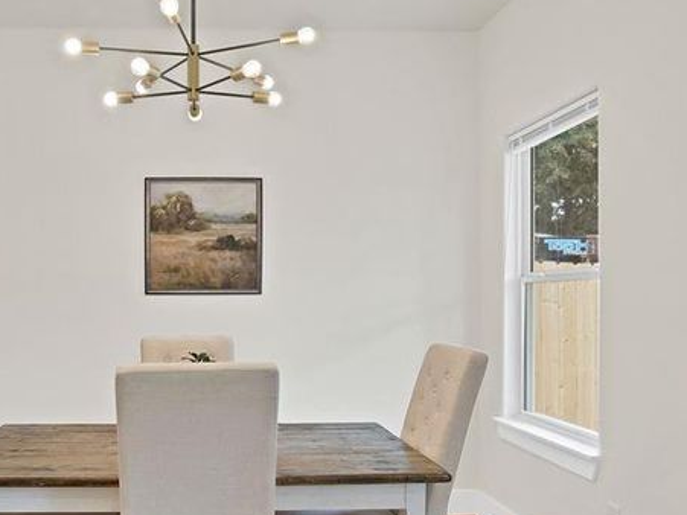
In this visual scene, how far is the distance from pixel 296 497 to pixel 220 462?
403 millimetres

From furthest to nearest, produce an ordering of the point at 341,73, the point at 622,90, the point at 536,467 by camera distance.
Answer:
1. the point at 341,73
2. the point at 536,467
3. the point at 622,90

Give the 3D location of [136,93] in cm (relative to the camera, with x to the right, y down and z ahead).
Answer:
(-78, -61, 283)

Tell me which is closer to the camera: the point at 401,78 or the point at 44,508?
the point at 44,508

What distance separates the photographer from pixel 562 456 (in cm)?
350

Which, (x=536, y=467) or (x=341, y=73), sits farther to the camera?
(x=341, y=73)

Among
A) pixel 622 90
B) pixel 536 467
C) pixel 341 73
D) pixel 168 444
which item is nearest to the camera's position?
pixel 168 444

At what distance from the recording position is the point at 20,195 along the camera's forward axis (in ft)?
13.4

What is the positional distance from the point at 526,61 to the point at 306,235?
1.40 meters

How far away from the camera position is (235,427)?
1912 millimetres

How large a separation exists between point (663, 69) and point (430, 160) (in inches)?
69.6

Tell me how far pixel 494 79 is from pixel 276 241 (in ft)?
4.78

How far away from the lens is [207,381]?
187cm

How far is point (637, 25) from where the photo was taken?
3.08m

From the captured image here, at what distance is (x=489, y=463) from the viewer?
4402 millimetres

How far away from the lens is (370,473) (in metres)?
2.24

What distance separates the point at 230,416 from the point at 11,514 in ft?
3.49

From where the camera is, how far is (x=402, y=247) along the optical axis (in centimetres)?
450

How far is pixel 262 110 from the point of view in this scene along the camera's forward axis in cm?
437

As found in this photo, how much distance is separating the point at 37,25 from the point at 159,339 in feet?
6.47

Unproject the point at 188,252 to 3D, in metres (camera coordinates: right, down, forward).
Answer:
(-0.88, -0.03, 4.24)

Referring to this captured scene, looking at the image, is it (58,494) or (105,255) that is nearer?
(58,494)

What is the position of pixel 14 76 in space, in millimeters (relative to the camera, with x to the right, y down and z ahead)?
(-1830, -1012, 4102)
